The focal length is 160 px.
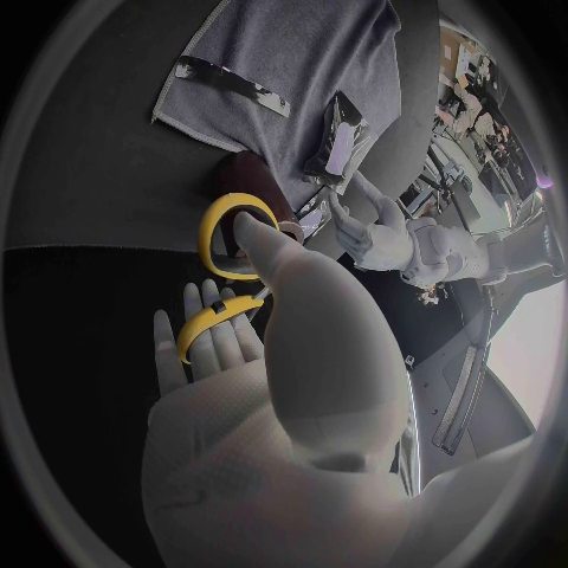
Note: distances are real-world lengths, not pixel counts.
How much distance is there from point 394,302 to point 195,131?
2.379 metres

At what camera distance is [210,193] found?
189 millimetres

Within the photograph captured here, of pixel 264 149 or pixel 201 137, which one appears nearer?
pixel 201 137

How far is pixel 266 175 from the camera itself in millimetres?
164

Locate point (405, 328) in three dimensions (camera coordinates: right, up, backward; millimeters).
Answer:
(1676, -503, -1727)

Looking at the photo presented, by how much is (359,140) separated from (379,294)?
2.123 meters

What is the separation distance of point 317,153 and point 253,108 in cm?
12.2

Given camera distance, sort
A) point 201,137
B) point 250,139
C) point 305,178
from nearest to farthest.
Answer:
point 201,137 < point 250,139 < point 305,178

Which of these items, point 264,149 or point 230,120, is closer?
point 230,120

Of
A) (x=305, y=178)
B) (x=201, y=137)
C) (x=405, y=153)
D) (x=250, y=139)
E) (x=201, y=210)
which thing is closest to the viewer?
(x=201, y=137)

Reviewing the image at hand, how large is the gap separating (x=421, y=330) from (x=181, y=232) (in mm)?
2515

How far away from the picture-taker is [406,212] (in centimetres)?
96.9

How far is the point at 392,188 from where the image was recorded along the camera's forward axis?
0.447 meters

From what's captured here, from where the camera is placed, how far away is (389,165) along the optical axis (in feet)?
1.111

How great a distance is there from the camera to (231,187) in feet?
0.497

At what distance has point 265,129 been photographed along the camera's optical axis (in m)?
0.161

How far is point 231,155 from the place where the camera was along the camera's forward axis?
164 mm

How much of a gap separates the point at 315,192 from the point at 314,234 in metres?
0.150

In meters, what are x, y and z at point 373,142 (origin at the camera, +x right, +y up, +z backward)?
(0.190, 0.229, -0.247)

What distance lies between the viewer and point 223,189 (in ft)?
0.519

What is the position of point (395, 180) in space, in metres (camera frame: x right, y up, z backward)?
(0.391, 0.277, -0.417)

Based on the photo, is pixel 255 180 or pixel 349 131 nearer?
pixel 255 180

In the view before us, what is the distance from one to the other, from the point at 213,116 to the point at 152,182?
0.297 feet
